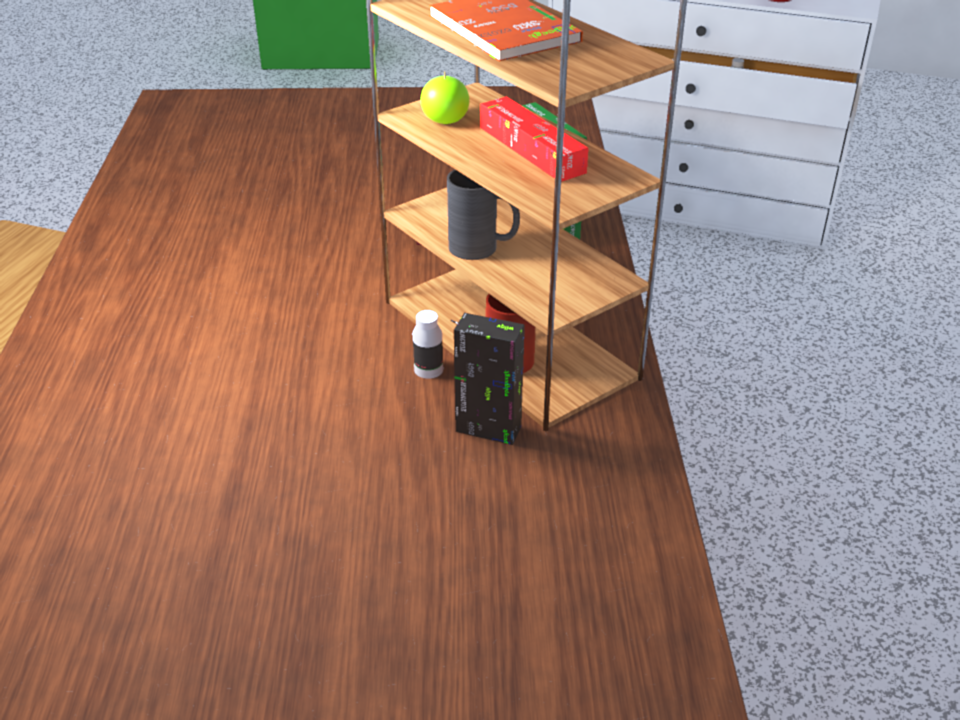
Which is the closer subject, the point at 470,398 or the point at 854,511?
the point at 470,398

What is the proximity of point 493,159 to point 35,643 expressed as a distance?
81.1 centimetres

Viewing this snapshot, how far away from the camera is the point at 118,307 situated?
5.677 ft

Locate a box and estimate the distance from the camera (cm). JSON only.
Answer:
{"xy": [532, 137], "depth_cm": 139.9}

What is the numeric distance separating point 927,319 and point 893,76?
163.1 cm

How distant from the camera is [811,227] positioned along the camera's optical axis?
121.47 inches

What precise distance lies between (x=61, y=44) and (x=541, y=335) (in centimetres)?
346.1

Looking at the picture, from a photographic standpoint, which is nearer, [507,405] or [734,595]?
[507,405]

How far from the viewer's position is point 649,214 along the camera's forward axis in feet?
10.62

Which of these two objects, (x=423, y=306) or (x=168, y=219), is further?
(x=168, y=219)

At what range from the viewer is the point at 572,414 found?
1.52m

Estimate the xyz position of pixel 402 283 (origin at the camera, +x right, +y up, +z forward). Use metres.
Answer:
(-0.128, 0.127, 1.785)

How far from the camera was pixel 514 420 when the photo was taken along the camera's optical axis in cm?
145.0

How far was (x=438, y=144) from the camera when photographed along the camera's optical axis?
1465mm

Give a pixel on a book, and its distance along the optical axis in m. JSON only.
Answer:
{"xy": [504, 26], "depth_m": 1.339}

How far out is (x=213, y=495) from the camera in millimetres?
1396

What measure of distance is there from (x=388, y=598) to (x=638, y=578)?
298 mm

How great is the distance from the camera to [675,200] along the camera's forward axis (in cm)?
317.9

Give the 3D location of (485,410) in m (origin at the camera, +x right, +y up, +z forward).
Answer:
(0.007, -0.068, 1.449)
